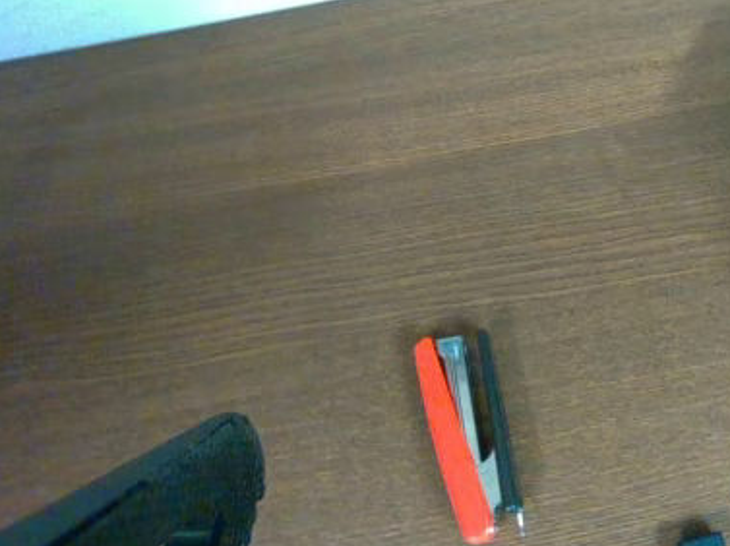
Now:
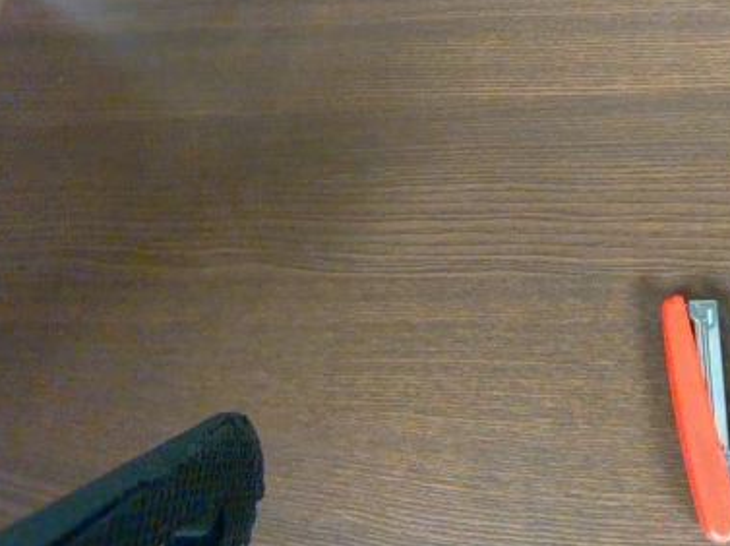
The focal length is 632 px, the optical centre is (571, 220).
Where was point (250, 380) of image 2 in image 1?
[28, 500]
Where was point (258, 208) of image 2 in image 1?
[28, 327]
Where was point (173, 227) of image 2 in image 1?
out of view
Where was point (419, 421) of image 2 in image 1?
hidden
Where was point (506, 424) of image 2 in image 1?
[291, 484]
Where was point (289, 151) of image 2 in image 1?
[59, 267]
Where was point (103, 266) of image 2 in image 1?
out of view
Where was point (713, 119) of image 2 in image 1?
[453, 180]
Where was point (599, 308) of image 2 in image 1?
[367, 362]
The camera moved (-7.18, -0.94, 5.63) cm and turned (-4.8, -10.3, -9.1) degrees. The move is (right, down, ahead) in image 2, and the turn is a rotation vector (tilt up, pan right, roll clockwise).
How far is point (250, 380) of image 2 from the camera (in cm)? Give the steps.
Match in image 1: (28, 500)
Lens distortion: too large to triangulate
Depth by eye ≈ 33.5 cm
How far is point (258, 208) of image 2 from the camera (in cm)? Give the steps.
Match in image 1: (28, 327)
Lens distortion: too large to triangulate
Depth by eye ≈ 37.2 cm
